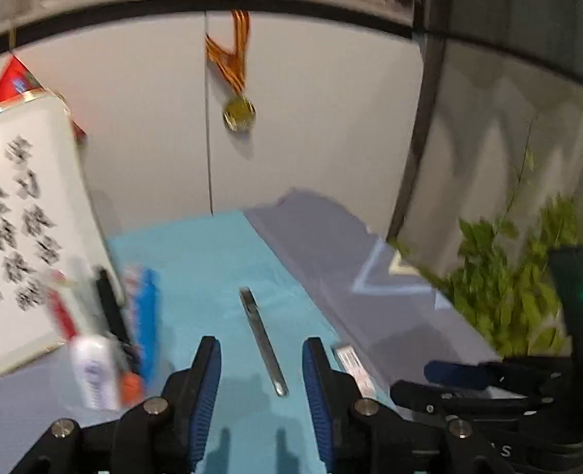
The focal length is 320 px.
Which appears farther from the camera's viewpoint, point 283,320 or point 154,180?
point 154,180

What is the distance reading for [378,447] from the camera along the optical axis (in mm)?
59

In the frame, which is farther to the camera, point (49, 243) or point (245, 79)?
point (245, 79)

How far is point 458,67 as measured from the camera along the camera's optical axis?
0.66 metres

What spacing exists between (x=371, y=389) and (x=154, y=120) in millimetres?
539

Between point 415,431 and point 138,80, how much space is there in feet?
1.93

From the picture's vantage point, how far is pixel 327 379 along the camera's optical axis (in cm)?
9.0

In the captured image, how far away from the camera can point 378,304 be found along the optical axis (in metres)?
0.33

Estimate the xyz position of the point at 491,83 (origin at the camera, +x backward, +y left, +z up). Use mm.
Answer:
(-596, -495, 386)

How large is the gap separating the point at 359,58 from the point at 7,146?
0.66 m

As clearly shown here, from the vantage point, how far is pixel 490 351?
0.29 m

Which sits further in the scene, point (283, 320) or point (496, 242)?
point (496, 242)

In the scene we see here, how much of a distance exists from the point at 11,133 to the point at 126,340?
229 mm

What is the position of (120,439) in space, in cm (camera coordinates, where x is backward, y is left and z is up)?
(-5.4, 3.9, -4.7)

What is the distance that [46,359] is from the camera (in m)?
0.22

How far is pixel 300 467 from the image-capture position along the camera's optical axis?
18.5 cm

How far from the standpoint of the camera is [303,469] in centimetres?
18.4
